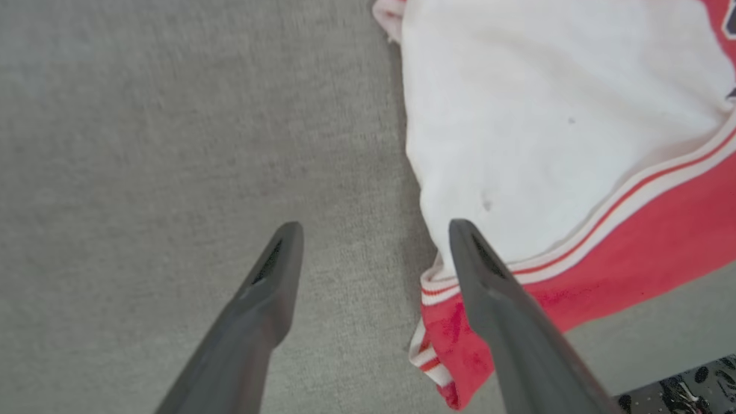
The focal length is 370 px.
Query: Which has the larger depth value, the spot at x=605, y=169 or the spot at x=126, y=45?
Result: spot at x=605, y=169
Query: Which is nearer to us in this shot, the spot at x=142, y=380 or the spot at x=116, y=93?
Result: spot at x=116, y=93
Query: Distance of the spot at x=657, y=175 from the lens (inches)? Leave out the unit.
Result: 6.2
Query: Give me the depth of the spot at x=453, y=172. In inches, please. Leave out the unit.
Result: 5.5
Query: Is the spot at x=294, y=5 more than 10in from where the picture was taken? Yes or no?
Result: No.
